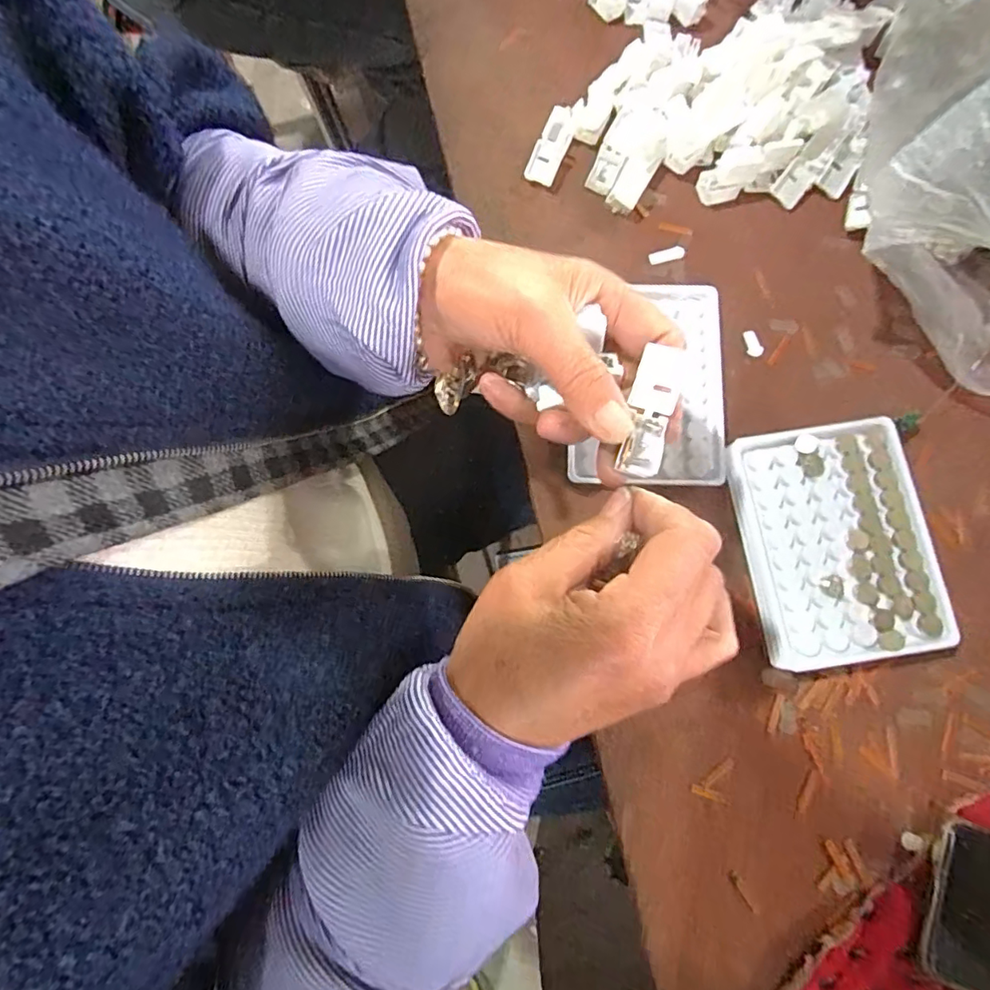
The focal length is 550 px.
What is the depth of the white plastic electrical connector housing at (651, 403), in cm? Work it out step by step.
Opposite edges: (668, 346), (630, 478)
Real span ≈ 6.0 cm
Apparent span = √((668 − 630)² + (478 − 346)²) = 137 px
Depth = focal length × real span ÷ apparent span = 550 × 6.0 ÷ 137 = 24.1 cm
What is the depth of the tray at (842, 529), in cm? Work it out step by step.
Opposite edges: (813, 428), (868, 664)
Real span ≈ 14.0 cm
Apparent span = √((868 − 813)² + (664 − 428)²) = 242 px
Depth = focal length × real span ÷ apparent span = 550 × 14.0 ÷ 242 = 31.8 cm
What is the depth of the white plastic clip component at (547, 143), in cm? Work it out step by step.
Opposite edges: (569, 106), (534, 184)
Real span ≈ 5.8 cm
Apparent span = √((569 − 534)² + (184 − 106)²) = 85 px
Depth = focal length × real span ÷ apparent span = 550 × 5.8 ÷ 85 = 37.5 cm
